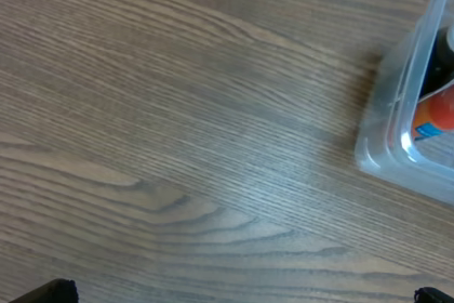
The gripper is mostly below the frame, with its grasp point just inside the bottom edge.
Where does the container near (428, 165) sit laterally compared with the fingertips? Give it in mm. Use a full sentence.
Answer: To be in line with the container, the fingertips should slide 111 mm to the right.
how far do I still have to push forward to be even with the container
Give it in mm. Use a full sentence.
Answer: Along the gripper's pointing direction, the container lies ahead of the fingertips by 120 mm.
